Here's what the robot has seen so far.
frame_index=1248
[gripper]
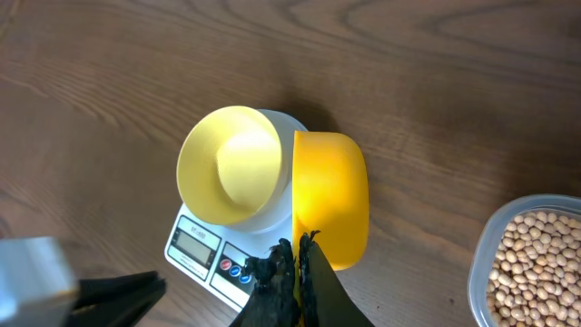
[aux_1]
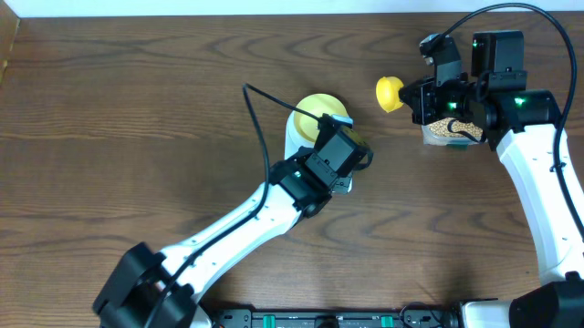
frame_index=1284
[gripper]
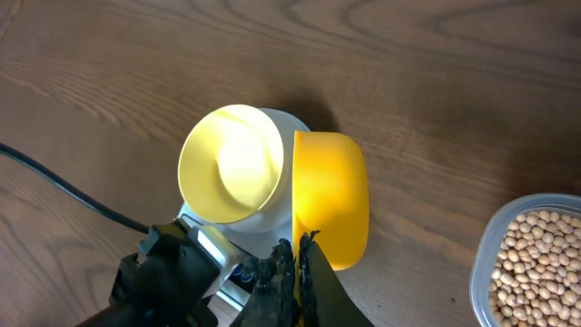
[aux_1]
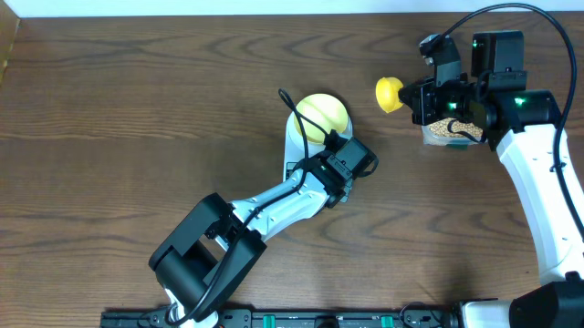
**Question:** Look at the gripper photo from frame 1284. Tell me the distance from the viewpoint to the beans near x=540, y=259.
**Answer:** about 210 millimetres

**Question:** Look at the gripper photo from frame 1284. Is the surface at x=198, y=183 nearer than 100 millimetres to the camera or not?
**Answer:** no

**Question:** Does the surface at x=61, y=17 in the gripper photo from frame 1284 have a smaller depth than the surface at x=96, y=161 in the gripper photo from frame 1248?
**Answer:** no

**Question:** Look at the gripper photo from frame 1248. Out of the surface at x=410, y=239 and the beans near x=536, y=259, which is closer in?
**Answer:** the beans near x=536, y=259

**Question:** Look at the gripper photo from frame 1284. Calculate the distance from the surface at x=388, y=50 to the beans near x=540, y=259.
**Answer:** about 253 millimetres

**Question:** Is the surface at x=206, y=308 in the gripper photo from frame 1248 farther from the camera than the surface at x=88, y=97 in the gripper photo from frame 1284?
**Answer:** no

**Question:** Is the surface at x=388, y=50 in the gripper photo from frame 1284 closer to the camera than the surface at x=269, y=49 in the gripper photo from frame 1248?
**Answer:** yes

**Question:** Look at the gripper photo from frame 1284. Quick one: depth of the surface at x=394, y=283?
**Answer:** about 287 millimetres

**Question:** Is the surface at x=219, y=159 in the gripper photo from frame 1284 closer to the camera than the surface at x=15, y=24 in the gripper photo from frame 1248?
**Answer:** yes

